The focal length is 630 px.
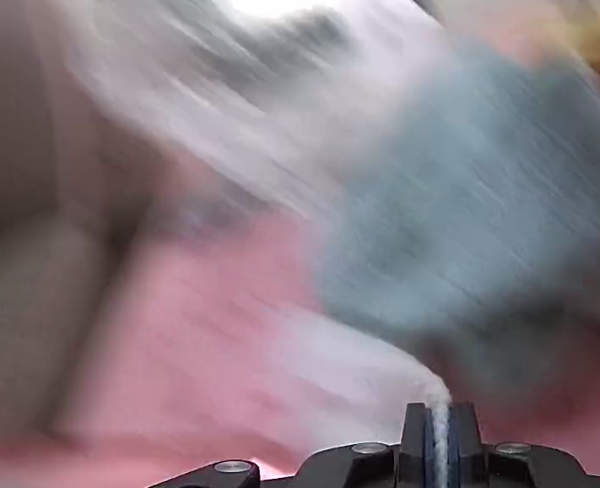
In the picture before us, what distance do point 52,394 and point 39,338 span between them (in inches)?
1.58

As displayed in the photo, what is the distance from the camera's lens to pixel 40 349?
1.390ft

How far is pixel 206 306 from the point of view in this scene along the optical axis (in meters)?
0.34

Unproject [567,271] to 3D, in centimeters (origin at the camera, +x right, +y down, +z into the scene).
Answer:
(7.8, 0.8, 17.2)

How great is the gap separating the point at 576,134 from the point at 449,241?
0.05 meters

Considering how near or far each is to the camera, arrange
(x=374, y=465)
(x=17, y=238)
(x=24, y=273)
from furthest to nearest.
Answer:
(x=17, y=238) > (x=24, y=273) > (x=374, y=465)

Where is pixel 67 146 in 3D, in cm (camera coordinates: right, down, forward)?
(-19.3, -8.0, 48.8)

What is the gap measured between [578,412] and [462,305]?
0.05 meters

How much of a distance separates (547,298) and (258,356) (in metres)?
0.15

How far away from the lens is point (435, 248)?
20.4cm

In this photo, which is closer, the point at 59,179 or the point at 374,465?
the point at 374,465

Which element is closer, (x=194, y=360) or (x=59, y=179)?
(x=194, y=360)

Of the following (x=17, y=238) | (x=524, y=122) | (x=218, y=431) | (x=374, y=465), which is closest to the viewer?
(x=374, y=465)

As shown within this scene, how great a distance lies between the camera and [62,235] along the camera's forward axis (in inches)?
20.15

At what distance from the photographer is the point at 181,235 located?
41.4cm

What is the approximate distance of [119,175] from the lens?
0.50 metres

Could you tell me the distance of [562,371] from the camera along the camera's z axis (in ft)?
0.62

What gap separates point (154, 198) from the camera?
519mm

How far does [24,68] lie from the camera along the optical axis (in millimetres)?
448

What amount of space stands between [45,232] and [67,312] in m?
0.12

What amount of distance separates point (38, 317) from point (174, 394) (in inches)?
7.08

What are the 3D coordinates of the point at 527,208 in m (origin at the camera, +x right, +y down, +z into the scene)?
(0.067, -0.011, 0.178)
